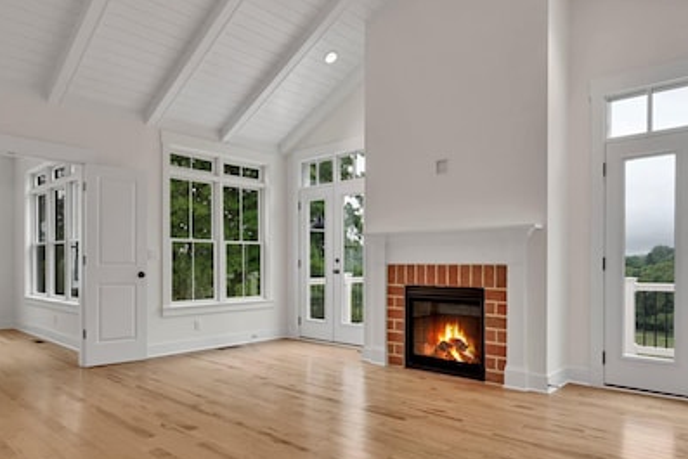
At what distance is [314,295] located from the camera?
701 centimetres

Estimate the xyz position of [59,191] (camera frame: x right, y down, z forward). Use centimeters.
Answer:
(-407, -53, 719)

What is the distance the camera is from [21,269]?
8.17 metres

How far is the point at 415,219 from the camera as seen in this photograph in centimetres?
519

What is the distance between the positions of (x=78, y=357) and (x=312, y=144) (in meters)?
3.96

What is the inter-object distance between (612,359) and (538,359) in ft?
2.19

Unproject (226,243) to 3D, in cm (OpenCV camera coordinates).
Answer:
(-156, 20, 669)

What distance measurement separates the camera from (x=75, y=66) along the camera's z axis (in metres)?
4.87

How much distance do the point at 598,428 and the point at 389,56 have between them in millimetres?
3945

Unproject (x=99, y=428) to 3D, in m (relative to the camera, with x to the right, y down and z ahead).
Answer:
(-1.61, 1.31, 3.20)

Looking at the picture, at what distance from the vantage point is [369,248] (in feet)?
18.2

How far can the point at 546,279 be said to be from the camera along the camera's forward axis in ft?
14.4

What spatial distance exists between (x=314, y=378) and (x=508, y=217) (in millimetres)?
2267

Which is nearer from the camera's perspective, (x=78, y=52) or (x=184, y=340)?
(x=78, y=52)

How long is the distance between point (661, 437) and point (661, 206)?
1951mm

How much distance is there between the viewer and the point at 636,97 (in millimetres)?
4583

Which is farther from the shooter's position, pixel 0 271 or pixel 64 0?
pixel 0 271

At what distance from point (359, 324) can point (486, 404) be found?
2737mm

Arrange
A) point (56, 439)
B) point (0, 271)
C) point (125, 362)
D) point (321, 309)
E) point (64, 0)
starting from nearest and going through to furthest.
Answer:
point (56, 439)
point (64, 0)
point (125, 362)
point (321, 309)
point (0, 271)

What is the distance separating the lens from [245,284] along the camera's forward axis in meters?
6.89

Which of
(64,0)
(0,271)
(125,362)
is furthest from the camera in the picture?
(0,271)

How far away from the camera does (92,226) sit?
5296 mm

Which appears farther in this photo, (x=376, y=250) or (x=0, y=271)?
(x=0, y=271)
